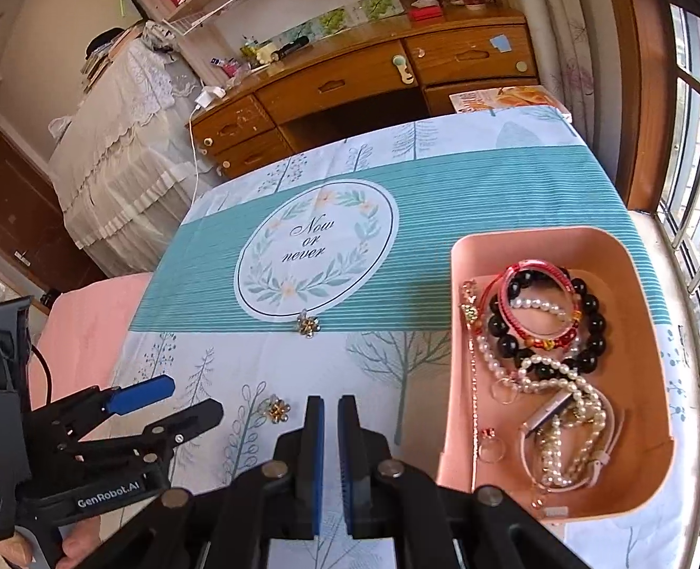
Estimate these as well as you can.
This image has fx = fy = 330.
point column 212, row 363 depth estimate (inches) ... 12.0
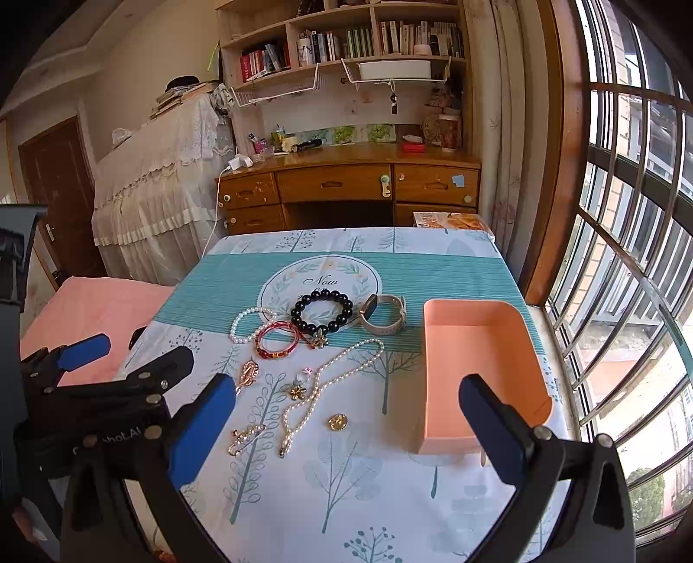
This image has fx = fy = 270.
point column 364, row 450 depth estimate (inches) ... 9.0
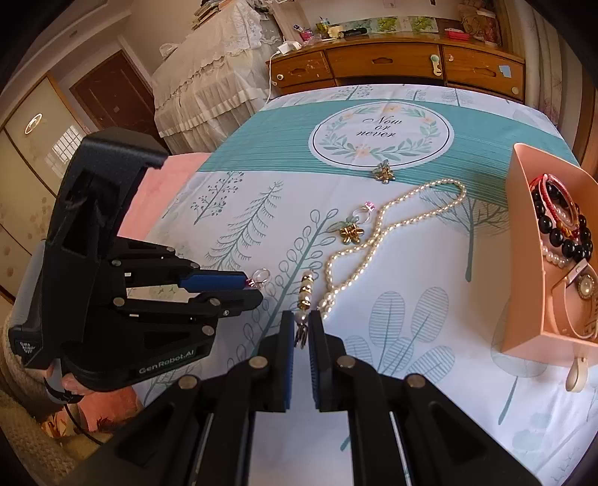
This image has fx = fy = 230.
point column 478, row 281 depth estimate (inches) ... 4.9
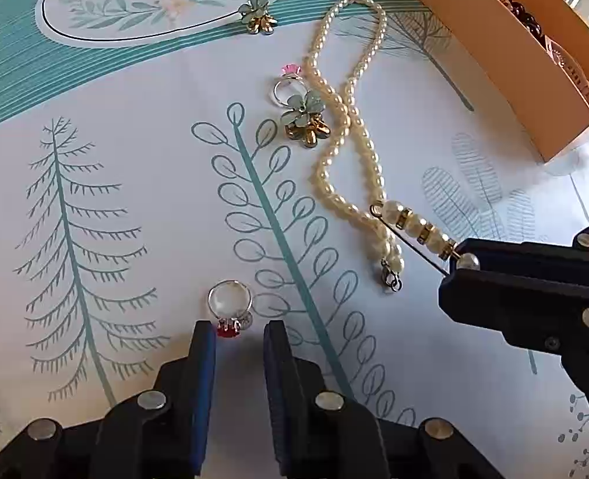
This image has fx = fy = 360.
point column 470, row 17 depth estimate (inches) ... 7.0
